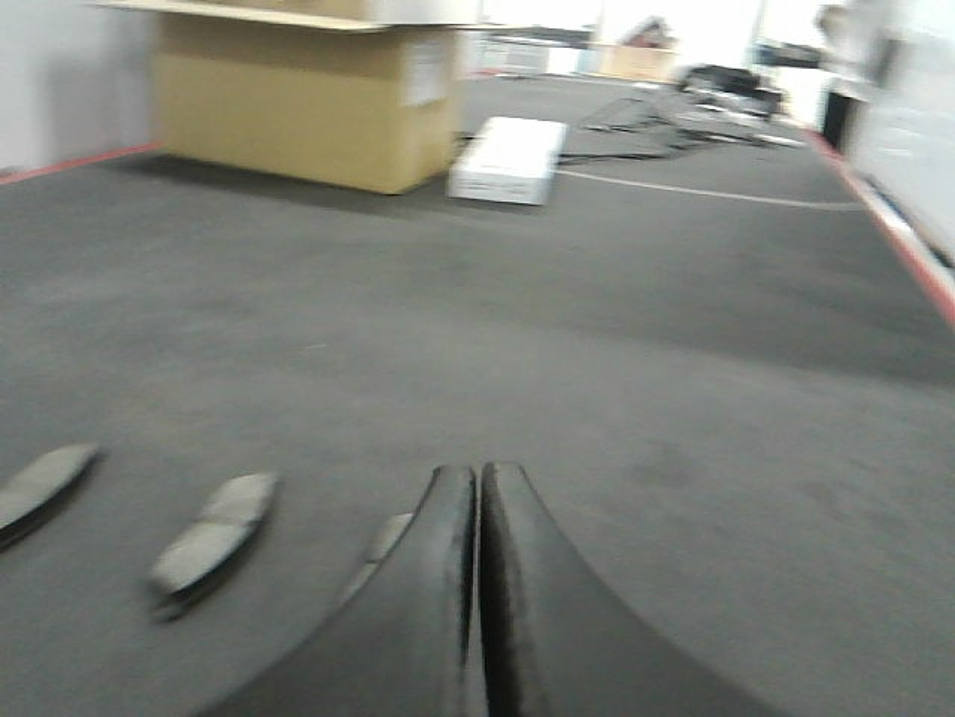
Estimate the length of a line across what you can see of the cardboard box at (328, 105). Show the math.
Real size ~ 50.2 cm
Endpoints: (156, 96), (457, 113)
Size in the image = sqrt((457 - 156)**2 + (113 - 96)**2) = 301 px
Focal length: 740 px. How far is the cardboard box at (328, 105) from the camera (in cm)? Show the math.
Distance = focal length * real size / size in the image = 740 * 50.2 / 301 = 123.4 cm
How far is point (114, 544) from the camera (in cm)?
42.5
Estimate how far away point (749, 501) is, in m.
0.50
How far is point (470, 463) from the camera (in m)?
0.52
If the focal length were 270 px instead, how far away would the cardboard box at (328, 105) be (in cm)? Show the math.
Distance = focal length * real size / size in the image = 270 * 50.2 / 301 = 45.0 cm
